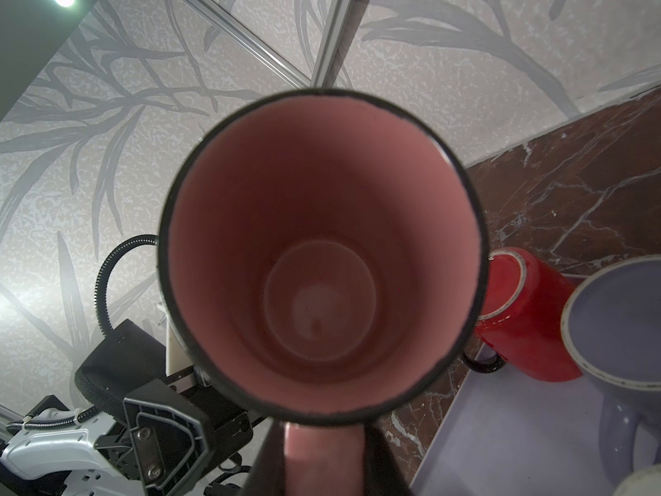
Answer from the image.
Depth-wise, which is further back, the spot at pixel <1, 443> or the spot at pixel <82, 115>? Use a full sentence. Comparing the spot at pixel <82, 115> and the spot at pixel <1, 443>, the more distant object is the spot at pixel <82, 115>.
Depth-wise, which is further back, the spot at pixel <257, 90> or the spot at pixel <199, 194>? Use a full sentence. Comparing the spot at pixel <199, 194> and the spot at pixel <257, 90>, the more distant object is the spot at pixel <257, 90>.
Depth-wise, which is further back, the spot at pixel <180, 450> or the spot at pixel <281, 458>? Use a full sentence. Comparing the spot at pixel <281, 458> and the spot at pixel <180, 450>, the more distant object is the spot at pixel <180, 450>.
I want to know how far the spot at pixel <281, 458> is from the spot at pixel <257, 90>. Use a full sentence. The actual distance between the spot at pixel <281, 458> and the spot at pixel <257, 90> is close to 32.7 inches.
